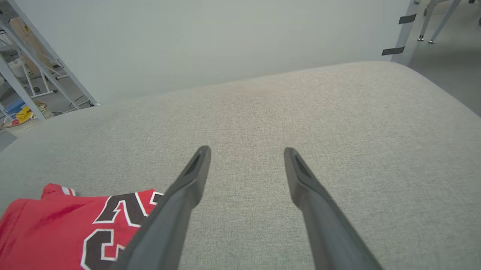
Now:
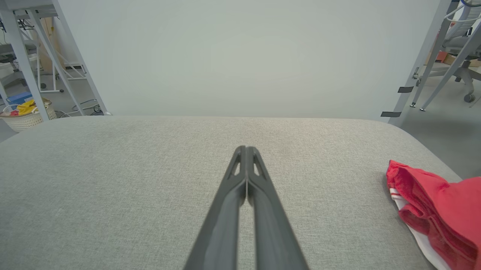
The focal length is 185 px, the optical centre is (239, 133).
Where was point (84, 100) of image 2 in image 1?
[78, 96]
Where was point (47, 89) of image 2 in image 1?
[42, 92]
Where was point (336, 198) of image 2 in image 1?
[326, 151]
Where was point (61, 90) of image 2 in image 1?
[54, 91]
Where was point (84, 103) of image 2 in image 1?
[79, 99]
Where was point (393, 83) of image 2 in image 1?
[393, 14]
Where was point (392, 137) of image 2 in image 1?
[391, 75]
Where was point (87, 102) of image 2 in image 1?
[81, 97]
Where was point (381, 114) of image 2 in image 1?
[383, 53]
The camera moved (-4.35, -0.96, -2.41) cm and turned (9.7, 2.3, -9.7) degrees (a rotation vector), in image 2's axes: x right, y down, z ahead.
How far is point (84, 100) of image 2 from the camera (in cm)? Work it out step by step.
In image 1: (78, 96)
Lens distortion: too large to triangulate
Estimated depth ≈ 169.3 cm
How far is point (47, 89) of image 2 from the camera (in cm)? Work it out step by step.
In image 1: (42, 92)
Lens distortion: too large to triangulate
Estimated depth ≈ 202.2 cm
